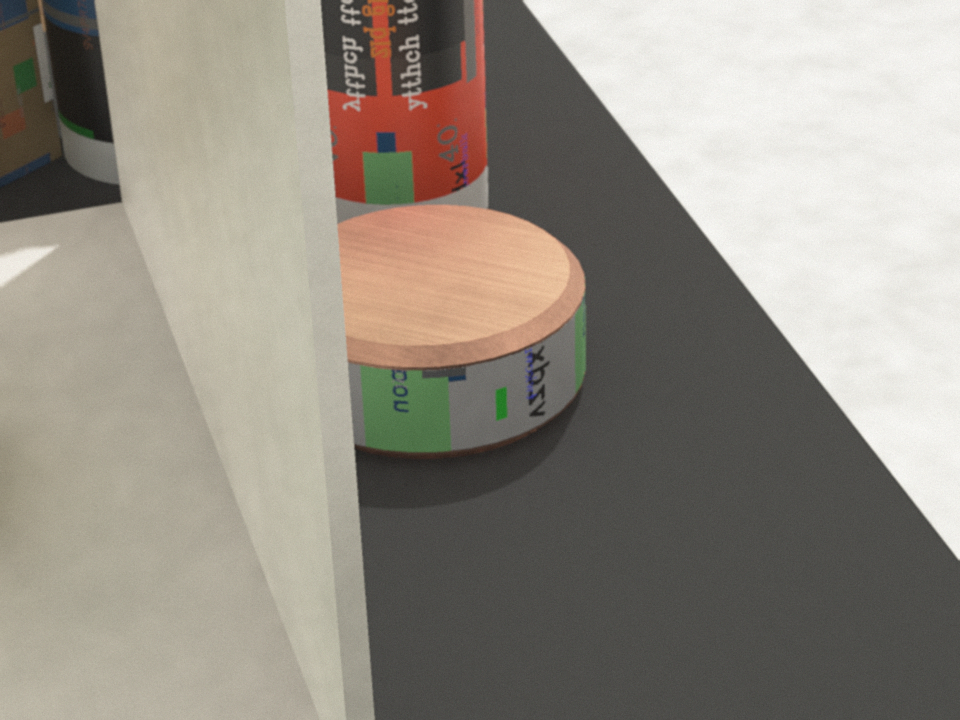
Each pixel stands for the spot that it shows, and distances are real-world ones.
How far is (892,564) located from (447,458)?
11.9 centimetres

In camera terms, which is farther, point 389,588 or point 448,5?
point 448,5

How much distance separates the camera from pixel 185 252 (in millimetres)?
520

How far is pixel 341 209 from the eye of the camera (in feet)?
2.085

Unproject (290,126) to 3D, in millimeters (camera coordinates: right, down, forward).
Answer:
(-32, -39, 345)

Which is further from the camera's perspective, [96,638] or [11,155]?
[11,155]

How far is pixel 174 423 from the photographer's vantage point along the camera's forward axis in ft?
1.790

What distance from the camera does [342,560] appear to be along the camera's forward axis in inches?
15.30

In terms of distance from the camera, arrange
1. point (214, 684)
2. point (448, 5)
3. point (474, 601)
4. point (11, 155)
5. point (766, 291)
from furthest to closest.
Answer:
point (766, 291) → point (11, 155) → point (448, 5) → point (474, 601) → point (214, 684)

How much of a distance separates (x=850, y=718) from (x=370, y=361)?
0.500ft

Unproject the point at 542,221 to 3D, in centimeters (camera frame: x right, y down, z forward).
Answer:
(2.0, -4.4, 64.9)

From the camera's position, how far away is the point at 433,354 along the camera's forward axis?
51.9 centimetres

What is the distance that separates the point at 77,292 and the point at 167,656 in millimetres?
174

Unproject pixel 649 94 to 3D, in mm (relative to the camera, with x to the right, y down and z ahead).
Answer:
(185, -290, 2239)

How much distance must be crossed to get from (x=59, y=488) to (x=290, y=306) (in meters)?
0.165

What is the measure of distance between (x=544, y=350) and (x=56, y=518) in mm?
131

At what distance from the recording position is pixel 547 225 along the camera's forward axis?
2.120 feet

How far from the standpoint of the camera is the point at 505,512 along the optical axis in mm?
517

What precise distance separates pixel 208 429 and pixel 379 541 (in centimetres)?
6.4

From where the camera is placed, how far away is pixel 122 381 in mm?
564

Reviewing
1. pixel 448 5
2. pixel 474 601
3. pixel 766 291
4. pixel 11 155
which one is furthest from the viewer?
pixel 766 291

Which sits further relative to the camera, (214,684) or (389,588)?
(389,588)

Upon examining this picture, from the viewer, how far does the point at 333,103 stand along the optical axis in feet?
2.022
